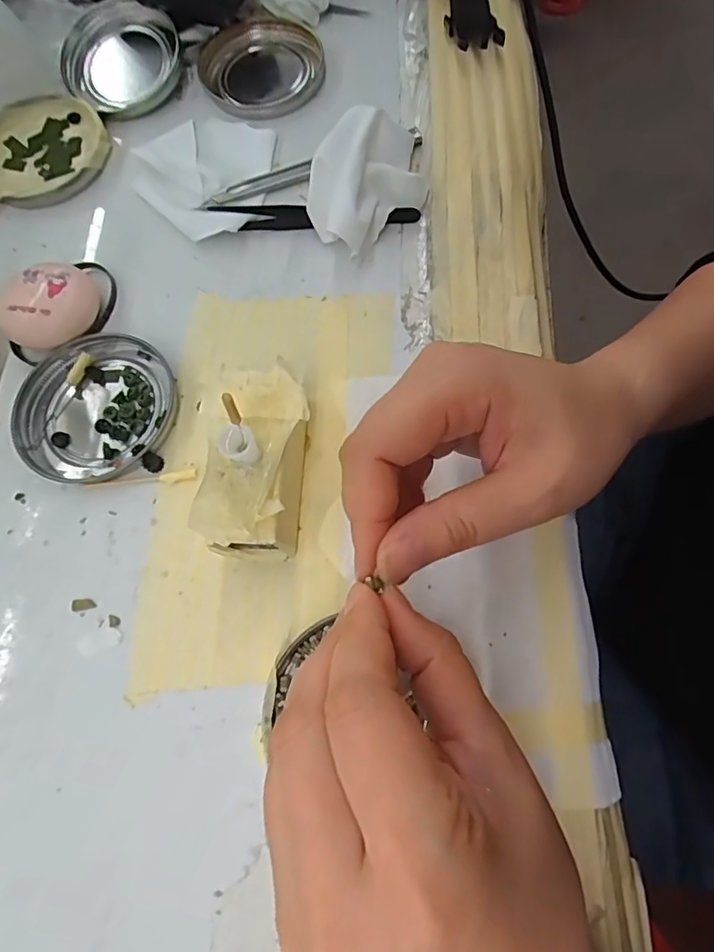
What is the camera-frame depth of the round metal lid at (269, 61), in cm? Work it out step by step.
Edges: (196, 68), (325, 68)
Real size parallel to the image plane ≈ 8.2 cm
Apparent size = 325 - 196 = 129 px
Focal length ≈ 530 px
Distance = focal length × real size / apparent size = 530 × 8.2 / 129 = 33.7 cm
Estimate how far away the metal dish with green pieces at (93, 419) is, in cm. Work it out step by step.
Edges: (12, 409), (177, 409)
Real size parallel to the image plane ≈ 8.4 cm
Apparent size = 177 - 12 = 165 px
Distance = focal length × real size / apparent size = 530 × 8.4 / 165 = 27.0 cm
